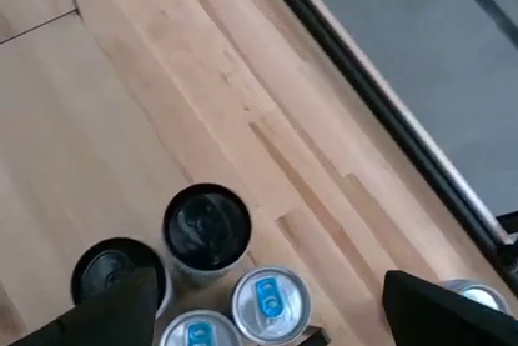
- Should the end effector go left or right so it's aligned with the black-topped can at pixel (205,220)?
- Left
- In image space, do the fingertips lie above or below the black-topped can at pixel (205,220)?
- Below
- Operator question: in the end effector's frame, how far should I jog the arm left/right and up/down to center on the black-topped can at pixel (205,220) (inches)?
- Left by 1.3 in; down by 1.4 in
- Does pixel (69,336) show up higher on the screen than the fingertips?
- No
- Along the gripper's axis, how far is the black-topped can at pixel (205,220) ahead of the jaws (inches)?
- 5.3 in
